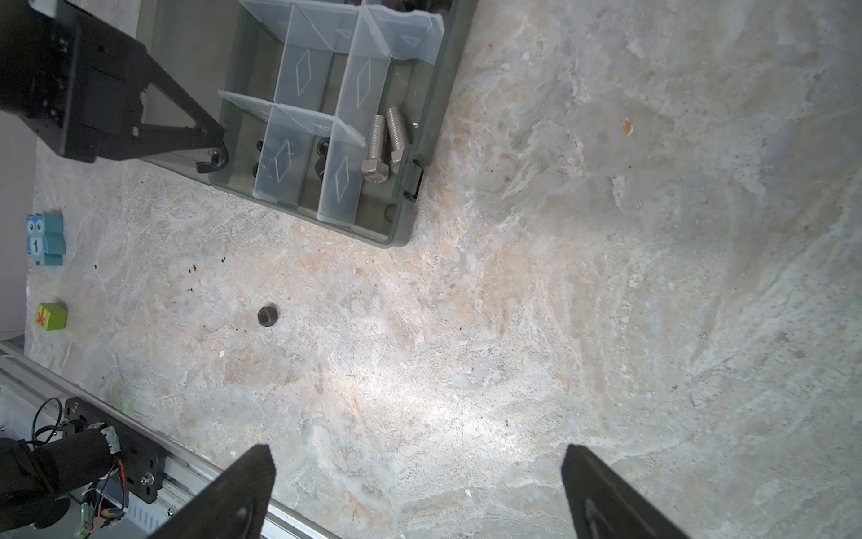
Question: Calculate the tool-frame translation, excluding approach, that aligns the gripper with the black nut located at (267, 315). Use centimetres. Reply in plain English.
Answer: To center the black nut located at (267, 315) on the tool axis, the gripper moves 15.7 cm to the left and 8.2 cm down.

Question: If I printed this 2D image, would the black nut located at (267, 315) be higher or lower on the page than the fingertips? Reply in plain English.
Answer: The black nut located at (267, 315) is higher in the 2D image.

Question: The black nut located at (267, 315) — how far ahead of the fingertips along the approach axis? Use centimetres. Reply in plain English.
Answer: The black nut located at (267, 315) is 22.0 cm ahead.

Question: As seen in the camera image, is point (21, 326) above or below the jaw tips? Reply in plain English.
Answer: In the camera image, point (21, 326) is above the jaw tips.

